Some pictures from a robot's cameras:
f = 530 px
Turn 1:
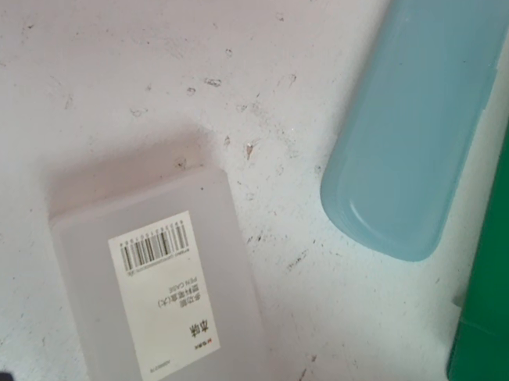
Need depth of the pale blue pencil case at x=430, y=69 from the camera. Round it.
Around 28 centimetres

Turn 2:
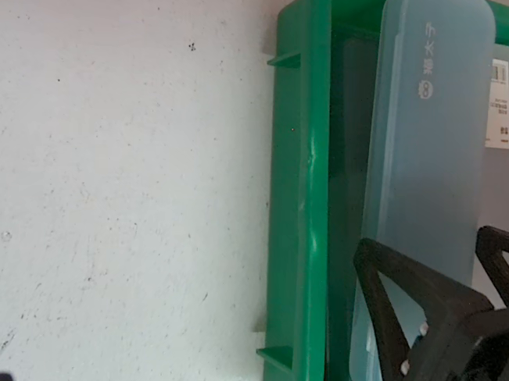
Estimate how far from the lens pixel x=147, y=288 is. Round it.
Around 27 centimetres

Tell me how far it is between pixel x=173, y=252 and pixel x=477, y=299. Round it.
Around 15 centimetres

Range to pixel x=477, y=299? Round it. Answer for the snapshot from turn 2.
Around 24 centimetres

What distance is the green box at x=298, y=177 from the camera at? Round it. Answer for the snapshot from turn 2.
Around 26 centimetres

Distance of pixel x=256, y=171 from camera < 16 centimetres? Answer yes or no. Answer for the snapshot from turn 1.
No

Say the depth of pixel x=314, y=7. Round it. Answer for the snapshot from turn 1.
Around 26 centimetres

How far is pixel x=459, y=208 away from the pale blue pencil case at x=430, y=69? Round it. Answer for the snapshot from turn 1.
Around 9 centimetres

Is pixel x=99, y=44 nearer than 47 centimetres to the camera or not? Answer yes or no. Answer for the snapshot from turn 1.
Yes

